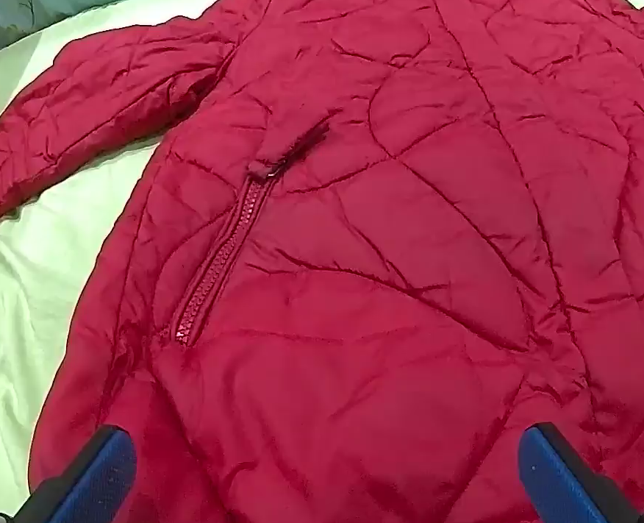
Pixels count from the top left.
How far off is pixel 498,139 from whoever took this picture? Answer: 25.8 centimetres
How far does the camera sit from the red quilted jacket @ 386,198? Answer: 23.6 centimetres
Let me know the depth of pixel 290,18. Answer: 38.4 centimetres
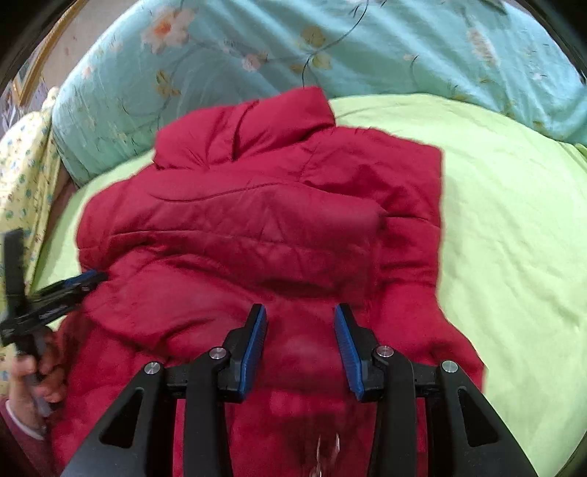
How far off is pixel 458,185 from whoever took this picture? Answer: 18.1 centimetres
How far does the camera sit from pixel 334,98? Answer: 29.4 centimetres
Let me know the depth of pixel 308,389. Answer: 10.1 centimetres
